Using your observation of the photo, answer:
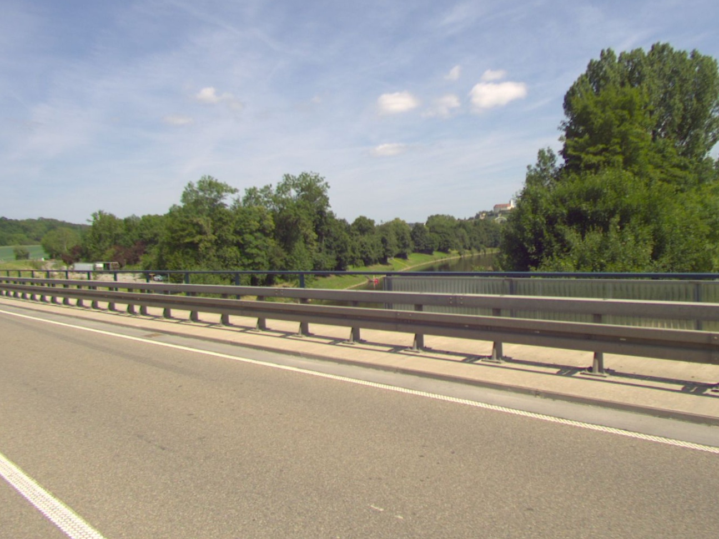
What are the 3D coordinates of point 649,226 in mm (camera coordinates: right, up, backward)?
(14442, 2090, -26565)

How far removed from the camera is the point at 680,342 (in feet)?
17.3

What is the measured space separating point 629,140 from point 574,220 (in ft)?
45.2

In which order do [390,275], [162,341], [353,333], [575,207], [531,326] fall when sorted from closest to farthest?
[531,326] < [353,333] < [390,275] < [162,341] < [575,207]

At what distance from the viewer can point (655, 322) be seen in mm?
6414

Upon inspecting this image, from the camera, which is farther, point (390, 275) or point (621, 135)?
point (621, 135)

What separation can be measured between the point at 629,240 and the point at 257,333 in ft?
60.3

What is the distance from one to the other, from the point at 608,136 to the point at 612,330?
4001 centimetres

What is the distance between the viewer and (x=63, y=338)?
11.7m

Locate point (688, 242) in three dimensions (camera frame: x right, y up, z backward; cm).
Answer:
(1596, 126, -2582)

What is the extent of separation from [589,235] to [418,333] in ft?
59.0

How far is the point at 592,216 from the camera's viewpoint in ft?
81.2

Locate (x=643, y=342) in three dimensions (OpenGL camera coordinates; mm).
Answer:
(2910, -725, -5513)

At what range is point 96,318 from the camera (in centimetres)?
1534

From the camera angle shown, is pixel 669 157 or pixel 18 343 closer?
pixel 18 343

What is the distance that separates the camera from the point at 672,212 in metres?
26.9

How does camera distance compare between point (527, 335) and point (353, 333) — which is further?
point (353, 333)

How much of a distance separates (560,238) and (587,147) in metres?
16.8

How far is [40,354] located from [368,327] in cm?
576

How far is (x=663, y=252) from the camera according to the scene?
24842 millimetres

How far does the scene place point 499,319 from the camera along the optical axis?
6.62 meters

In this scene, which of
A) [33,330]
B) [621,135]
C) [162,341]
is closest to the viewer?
[162,341]

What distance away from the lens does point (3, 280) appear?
25.1m
